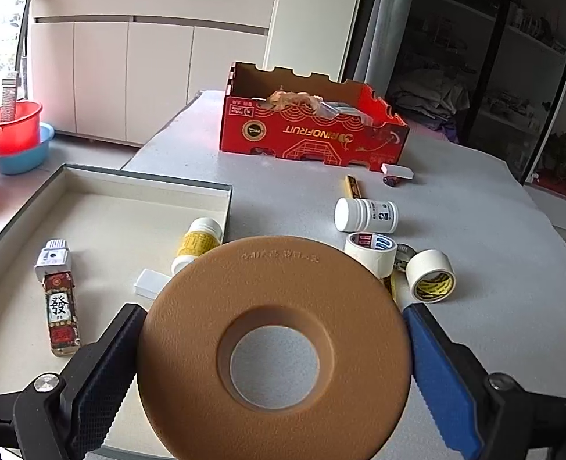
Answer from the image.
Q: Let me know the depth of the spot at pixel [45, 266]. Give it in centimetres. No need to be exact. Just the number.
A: 25
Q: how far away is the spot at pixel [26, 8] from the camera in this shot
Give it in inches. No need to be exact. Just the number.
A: 40
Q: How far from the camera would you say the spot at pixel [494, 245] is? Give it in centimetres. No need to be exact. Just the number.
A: 46
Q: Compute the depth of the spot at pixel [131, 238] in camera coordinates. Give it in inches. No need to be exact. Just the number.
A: 13
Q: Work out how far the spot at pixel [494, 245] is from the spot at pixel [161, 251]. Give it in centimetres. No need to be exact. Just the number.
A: 44
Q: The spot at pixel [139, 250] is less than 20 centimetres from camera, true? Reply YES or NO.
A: NO.
